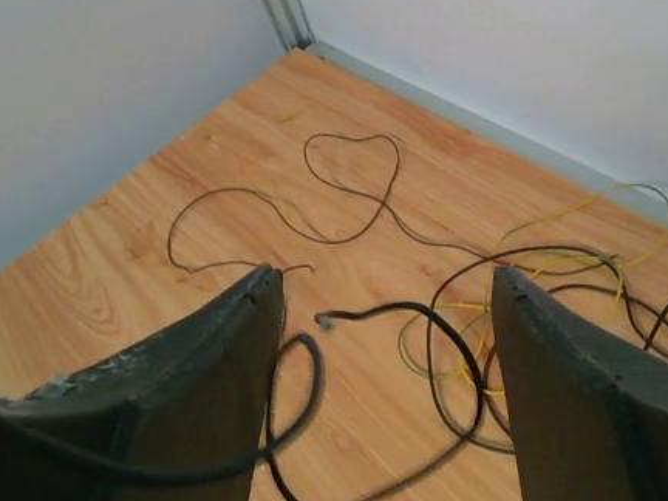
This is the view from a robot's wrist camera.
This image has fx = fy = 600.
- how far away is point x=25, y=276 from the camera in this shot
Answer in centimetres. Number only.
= 60.1
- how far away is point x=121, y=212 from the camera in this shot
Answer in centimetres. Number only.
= 61.3
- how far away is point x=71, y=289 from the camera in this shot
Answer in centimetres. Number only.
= 56.7
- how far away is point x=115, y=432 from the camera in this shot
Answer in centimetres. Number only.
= 6.4
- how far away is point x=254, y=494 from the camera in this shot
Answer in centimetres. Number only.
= 39.9
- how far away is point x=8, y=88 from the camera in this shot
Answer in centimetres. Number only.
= 57.3
